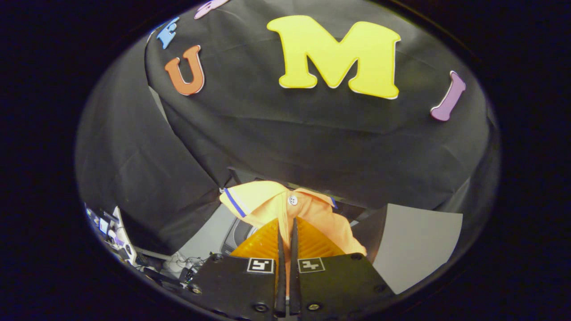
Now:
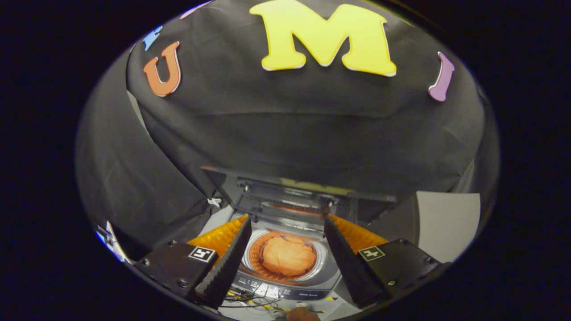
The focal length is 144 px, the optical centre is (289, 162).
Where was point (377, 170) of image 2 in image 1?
[374, 178]
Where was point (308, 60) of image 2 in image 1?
[318, 81]
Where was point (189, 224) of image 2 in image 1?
[199, 211]
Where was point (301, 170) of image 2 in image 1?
[307, 170]
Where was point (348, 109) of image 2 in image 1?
[351, 124]
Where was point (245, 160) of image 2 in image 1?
[259, 158]
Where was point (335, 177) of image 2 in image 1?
[336, 179]
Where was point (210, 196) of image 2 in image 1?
[222, 186]
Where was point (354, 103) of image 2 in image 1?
[358, 120]
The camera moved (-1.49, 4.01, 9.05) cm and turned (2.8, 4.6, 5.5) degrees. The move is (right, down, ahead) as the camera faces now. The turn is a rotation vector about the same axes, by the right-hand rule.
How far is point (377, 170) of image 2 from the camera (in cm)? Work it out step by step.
Same point in image 1: (374, 178)
Lens distortion: too large to triangulate
Depth: about 56.1 cm
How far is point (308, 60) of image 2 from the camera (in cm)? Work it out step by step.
Same point in image 1: (318, 81)
Lens distortion: too large to triangulate
Depth: about 28.0 cm
